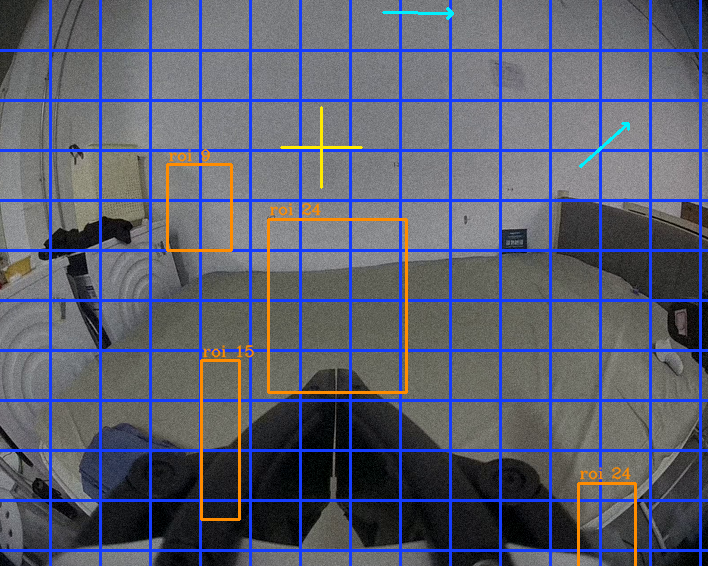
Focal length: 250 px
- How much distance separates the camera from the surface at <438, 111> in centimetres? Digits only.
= 97.5
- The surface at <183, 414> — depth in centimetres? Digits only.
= 40.7
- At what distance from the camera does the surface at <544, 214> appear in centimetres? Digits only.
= 113.4
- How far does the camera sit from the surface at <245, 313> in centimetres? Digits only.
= 80.9
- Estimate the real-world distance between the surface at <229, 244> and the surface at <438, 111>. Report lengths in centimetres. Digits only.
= 127.3
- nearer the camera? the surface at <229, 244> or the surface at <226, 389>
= surface at <226, 389>
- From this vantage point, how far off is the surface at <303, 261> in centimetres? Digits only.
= 127.0
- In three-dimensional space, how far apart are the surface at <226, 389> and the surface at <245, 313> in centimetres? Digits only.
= 35.9
